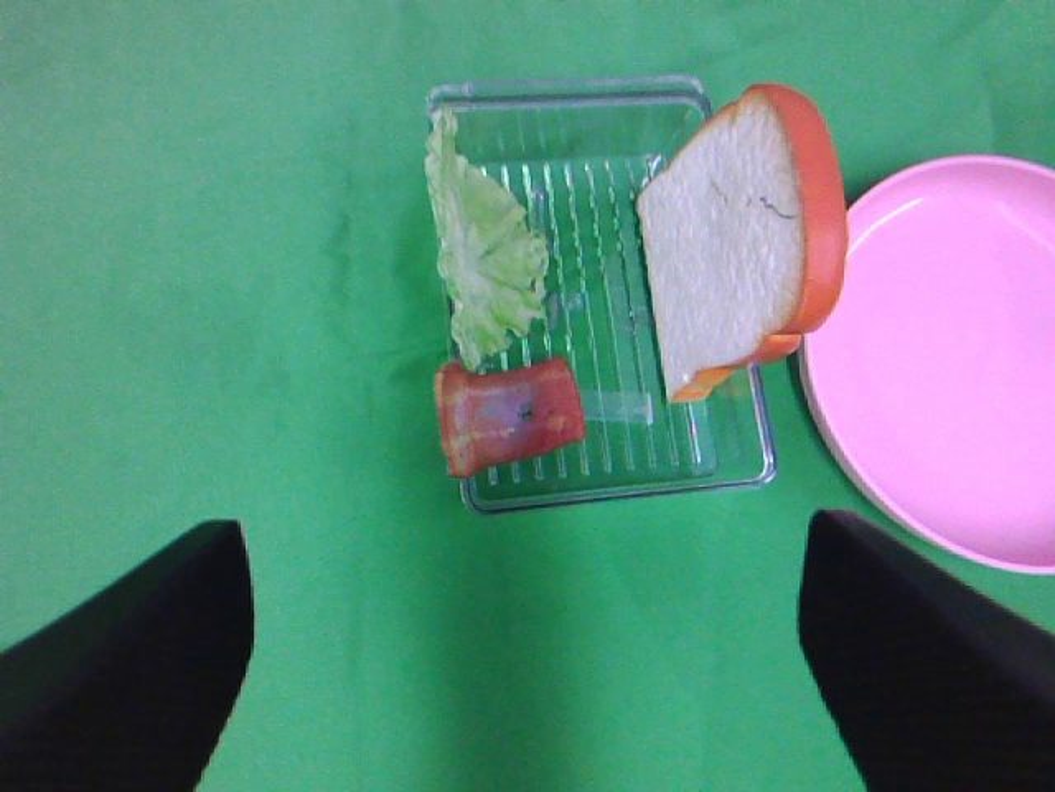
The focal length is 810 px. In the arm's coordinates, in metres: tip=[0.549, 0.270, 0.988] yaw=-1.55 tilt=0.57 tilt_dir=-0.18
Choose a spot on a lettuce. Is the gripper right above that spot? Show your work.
Lettuce: pixel (492, 263)
Where the gripper would land: (438, 536)
Error right in the image ≈ 0.021 m
Error up in the image ≈ 0.128 m
Image right, in the arm's axes = (cos(yaw), sin(yaw)) = (cos(-1.55), sin(-1.55)) = (0.021, -1.000)
Image up, in the arm's axes = (-sin(yaw), cos(yaw)) = (1.000, 0.021)
Move = error right * image right + error up * image up = 0.021 * (0.021, -1.000) + 0.128 * (1.000, 0.021) = (0.128, -0.018) m
Goal = tip + move = (0.549, 0.270) + (0.128, -0.018) = (0.677, 0.252) m
Distance to move = sqrt(0.128^2 + (-0.018)^2) = 0.129 m
Lined up (within 0.02 m)? 0.129 >= 0.02, so no
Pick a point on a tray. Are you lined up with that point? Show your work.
Tray: pixel (577, 147)
Where the gripper would land: (438, 536)
Error right in the image ≈ 0.064 m
Error up in the image ≈ 0.193 m
Image right, in the arm's axes = (cos(yaw), sin(yaw)) = (cos(-1.55), sin(-1.55)) = (0.021, -1.000)
Image up, in the arm's axes = (-sin(yaw), cos(yaw)) = (1.000, 0.021)
Move = error right * image right + error up * image up = 0.064 * (0.021, -1.000) + 0.193 * (1.000, 0.021) = (0.194, -0.060) m
Goal = tip + move = (0.549, 0.270) + (0.194, -0.060) = (0.743, 0.210) m
Distance to move = sqrt(0.194^2 + (-0.060)^2) = 0.203 m
Lined up (within 0.02 m)? 0.203 >= 0.02, so no
